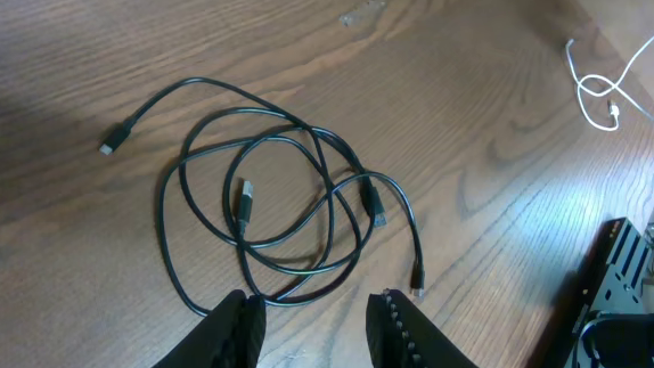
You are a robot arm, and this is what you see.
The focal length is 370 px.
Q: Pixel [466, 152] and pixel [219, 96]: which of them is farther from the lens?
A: Pixel [466, 152]
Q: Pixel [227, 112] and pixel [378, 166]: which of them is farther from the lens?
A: Pixel [378, 166]
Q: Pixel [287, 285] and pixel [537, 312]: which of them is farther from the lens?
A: Pixel [537, 312]
